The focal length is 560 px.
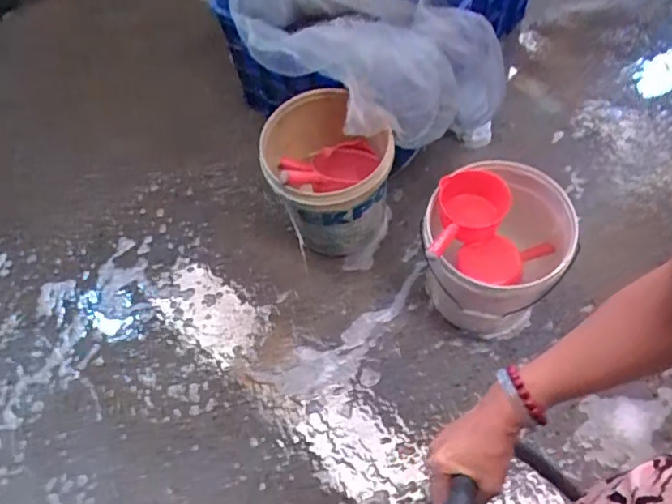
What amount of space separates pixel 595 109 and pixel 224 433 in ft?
4.873

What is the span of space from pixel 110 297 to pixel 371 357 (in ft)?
2.413

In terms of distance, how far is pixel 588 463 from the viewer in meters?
1.260

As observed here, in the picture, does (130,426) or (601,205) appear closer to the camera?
(130,426)

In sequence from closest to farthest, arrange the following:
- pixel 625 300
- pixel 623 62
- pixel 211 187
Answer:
pixel 625 300
pixel 211 187
pixel 623 62

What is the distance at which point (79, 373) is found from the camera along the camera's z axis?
142.9cm

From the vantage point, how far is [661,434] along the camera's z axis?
1261mm

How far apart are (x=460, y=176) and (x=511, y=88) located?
727 millimetres

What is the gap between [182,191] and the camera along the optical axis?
65.98 inches

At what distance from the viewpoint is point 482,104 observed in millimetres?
1655

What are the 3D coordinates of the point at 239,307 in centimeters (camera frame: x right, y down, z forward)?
(-25.9, 14.9, 149.9)

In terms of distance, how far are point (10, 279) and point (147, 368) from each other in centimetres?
49.1

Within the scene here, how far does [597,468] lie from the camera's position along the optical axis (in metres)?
1.257

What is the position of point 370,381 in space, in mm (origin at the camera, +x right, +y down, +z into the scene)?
(87, 322, 1389)

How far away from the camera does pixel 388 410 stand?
4.445ft

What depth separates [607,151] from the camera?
168.9 centimetres

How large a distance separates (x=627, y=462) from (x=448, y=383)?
0.422 m

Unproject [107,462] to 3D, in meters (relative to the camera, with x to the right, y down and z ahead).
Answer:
(-0.547, 0.504, 1.338)

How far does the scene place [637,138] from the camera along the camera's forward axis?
1.716 meters

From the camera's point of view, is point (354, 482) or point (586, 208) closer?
point (354, 482)

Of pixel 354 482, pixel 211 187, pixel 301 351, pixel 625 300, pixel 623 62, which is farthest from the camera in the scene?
pixel 623 62

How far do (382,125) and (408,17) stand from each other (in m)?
0.468
